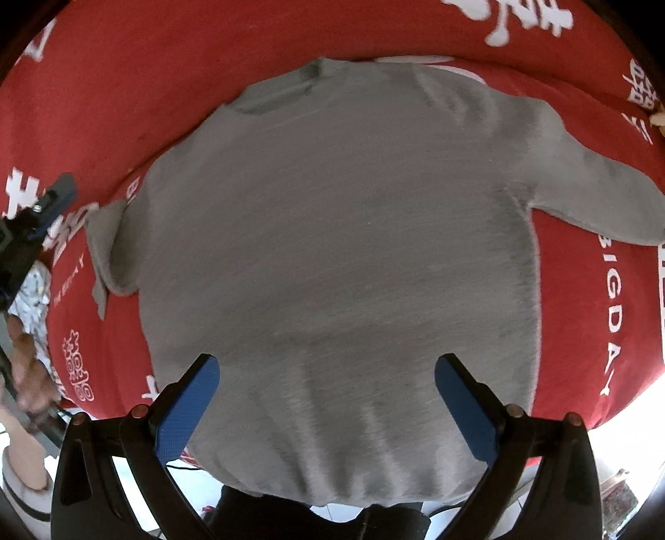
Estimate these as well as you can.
Which sits in front relative to the camera, the spot at pixel 474,181 or the spot at pixel 197,273?
The nearer one is the spot at pixel 474,181.

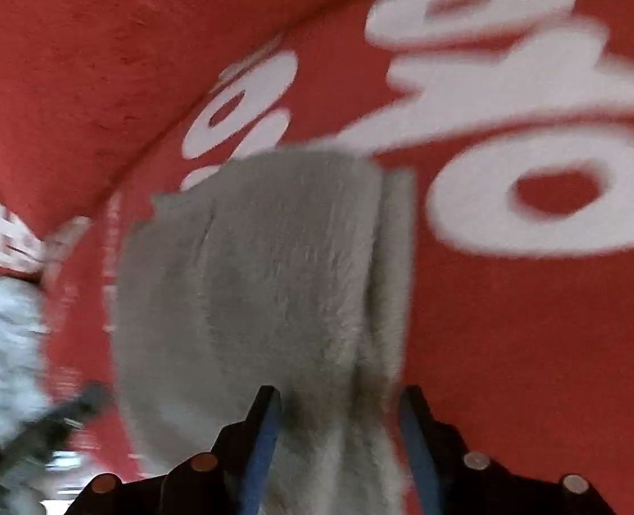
Which sits in front relative to the camera, the spot at pixel 524,438 or the spot at pixel 301,39?
The nearer one is the spot at pixel 524,438.

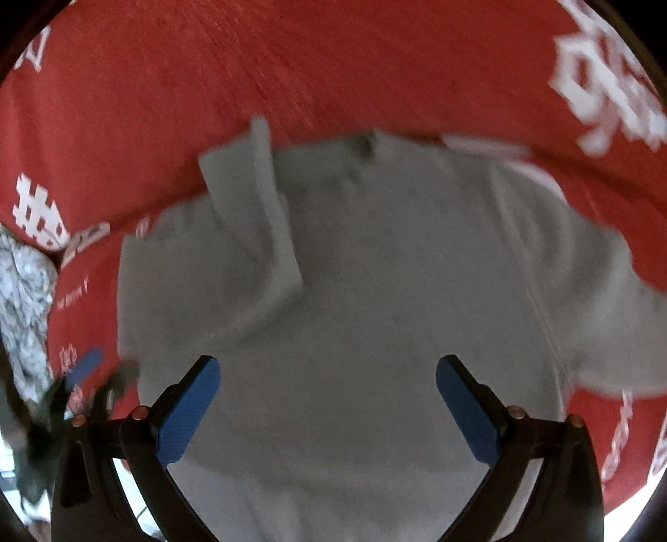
Which sits in front relative to the camera, the spot at pixel 143,367 or the spot at pixel 543,277?
The nearer one is the spot at pixel 543,277.

